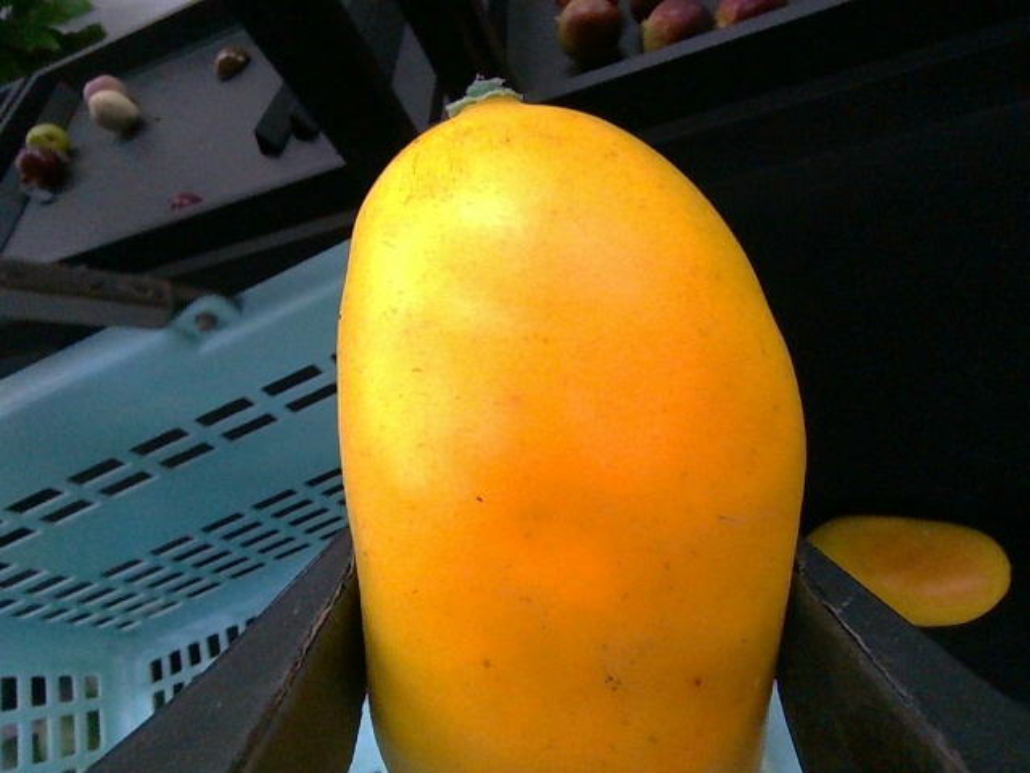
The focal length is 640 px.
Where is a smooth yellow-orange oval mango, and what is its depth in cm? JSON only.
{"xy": [562, 450], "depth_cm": 6.5}
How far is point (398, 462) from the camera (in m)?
0.07
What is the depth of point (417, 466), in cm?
6.8
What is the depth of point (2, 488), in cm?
22.7
